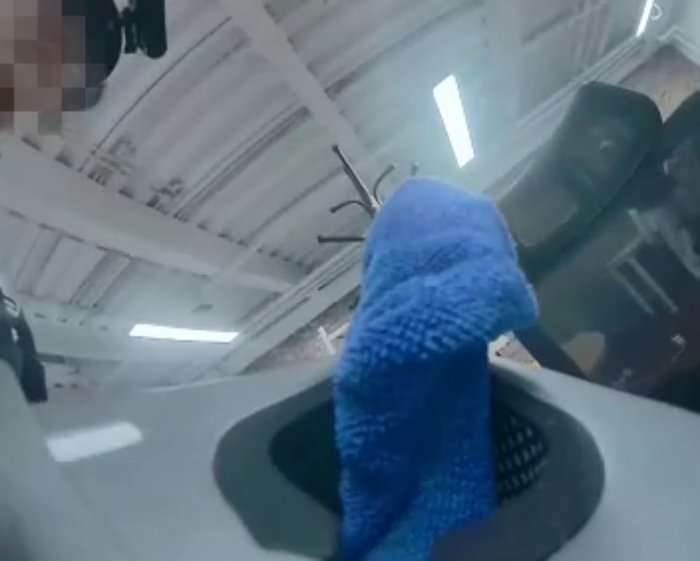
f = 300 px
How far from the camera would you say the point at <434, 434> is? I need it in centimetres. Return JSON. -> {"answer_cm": 7.9}
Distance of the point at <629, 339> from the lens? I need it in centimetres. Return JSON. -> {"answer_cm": 31.6}
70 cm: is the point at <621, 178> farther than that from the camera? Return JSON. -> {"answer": false}
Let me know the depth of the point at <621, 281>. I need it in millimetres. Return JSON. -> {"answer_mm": 320}
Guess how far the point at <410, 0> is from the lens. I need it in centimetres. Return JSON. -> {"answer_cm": 139.3}
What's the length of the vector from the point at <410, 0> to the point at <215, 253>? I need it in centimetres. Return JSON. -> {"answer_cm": 246.6}
